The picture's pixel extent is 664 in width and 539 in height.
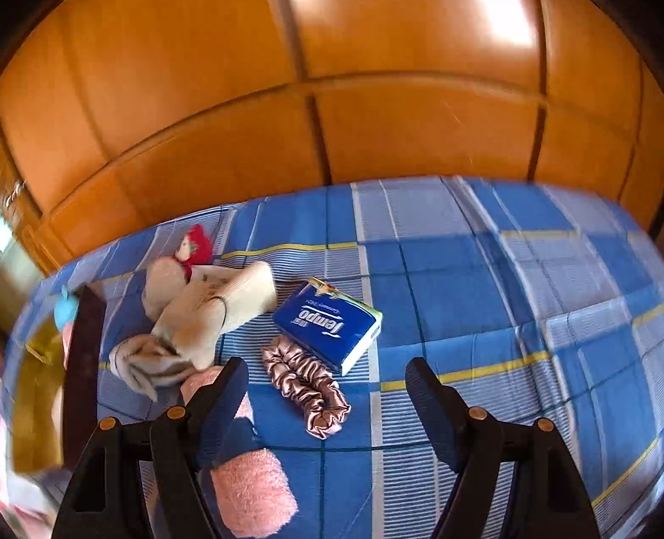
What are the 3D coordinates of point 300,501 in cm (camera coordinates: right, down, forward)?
(-2.0, 15.3, 12.0)

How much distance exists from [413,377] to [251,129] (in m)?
0.380

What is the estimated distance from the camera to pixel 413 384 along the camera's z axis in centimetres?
9.6

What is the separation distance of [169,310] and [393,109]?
37.5 centimetres

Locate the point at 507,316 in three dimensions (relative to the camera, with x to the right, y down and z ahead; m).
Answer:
(0.161, 0.039, 0.196)

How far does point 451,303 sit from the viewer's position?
215mm

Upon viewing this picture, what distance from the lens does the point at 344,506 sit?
116mm

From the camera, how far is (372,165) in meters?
0.382

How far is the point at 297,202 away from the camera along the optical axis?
13.53 inches

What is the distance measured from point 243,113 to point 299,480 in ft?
1.405

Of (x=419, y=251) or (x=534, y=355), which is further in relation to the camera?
(x=419, y=251)

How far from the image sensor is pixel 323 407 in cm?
15.6

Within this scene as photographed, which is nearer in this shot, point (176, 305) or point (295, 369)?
point (295, 369)

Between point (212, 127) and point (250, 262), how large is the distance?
23.2cm

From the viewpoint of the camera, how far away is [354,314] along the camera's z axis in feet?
0.634

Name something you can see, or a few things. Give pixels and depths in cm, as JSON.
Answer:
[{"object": "pink fuzzy sock", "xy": [247, 488], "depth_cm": 10.2}, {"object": "beige cloth", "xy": [218, 307], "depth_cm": 17.5}, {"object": "orange wooden panelled wall", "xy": [332, 100], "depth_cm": 30.8}, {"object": "blue checked bedspread", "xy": [501, 290], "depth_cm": 21.5}, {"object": "grey striped cloth", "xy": [142, 366], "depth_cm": 15.9}, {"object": "blue Tempo tissue pack", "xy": [328, 324], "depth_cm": 18.9}]

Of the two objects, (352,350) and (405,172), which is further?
(405,172)

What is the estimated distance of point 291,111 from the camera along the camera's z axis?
31.9 centimetres
